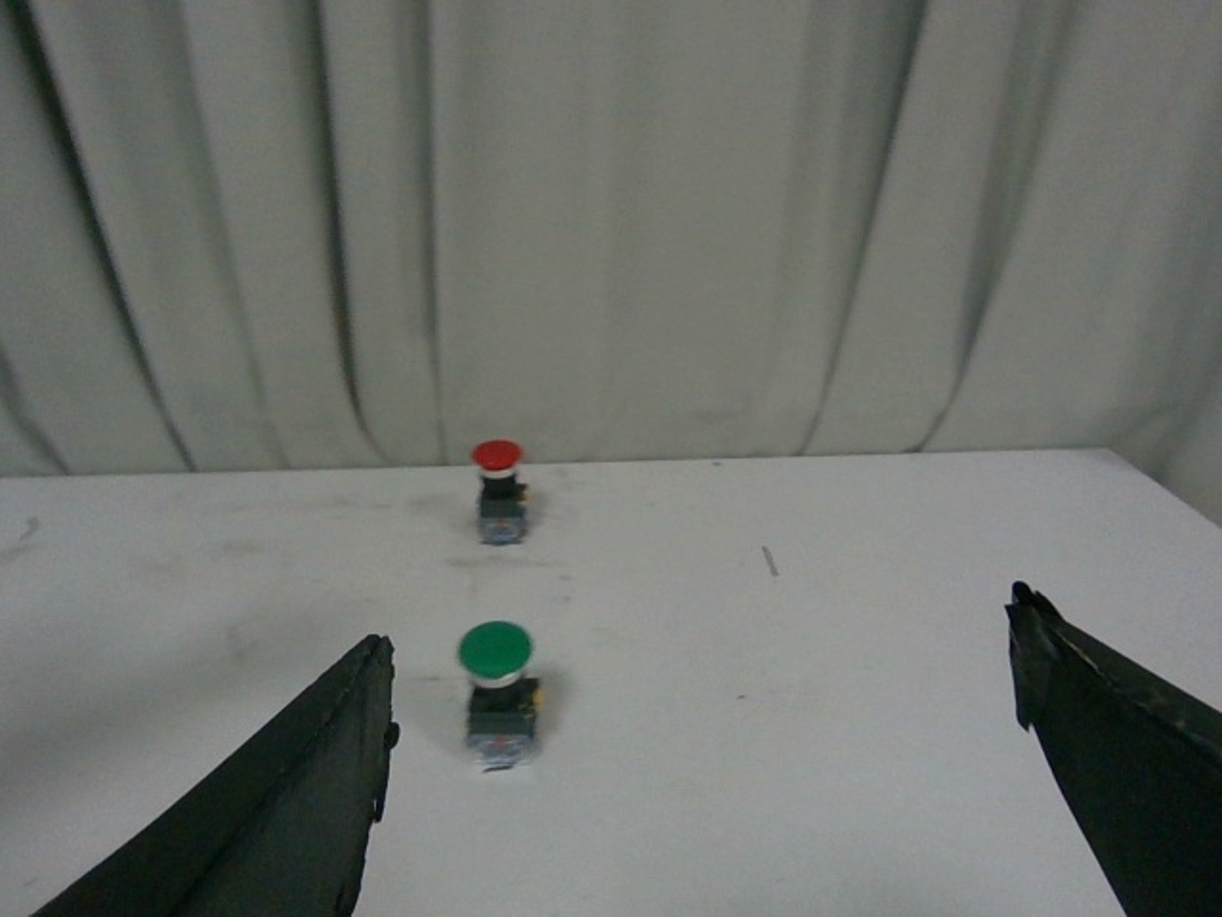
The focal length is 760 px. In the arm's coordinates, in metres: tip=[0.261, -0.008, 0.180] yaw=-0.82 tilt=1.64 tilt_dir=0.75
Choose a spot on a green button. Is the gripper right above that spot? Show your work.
Green button: at (497, 688)
Spot straight below the gripper: below the picture
Gap right in the picture ≈ -0.066 m
Gap up in the picture ≈ 0.215 m
Picture right, in the arm's axes = (cos(yaw), sin(yaw)) = (cos(-0.82), sin(-0.82)) = (0.682, -0.731)
Picture up, in the arm's axes = (-sin(yaw), cos(yaw)) = (0.731, 0.682)
Move = gap right · picture right + gap up · picture up = -0.066 · (0.682, -0.731) + 0.215 · (0.731, 0.682) = (0.112, 0.195) m
Goal = tip + move = (0.261, -0.008) + (0.112, 0.195) = (0.373, 0.187) m
Length of the move = √(0.112² + 0.195²) = 0.225 m
Lined up (within 0.02 m)? 0.225 ≥ 0.02, so no
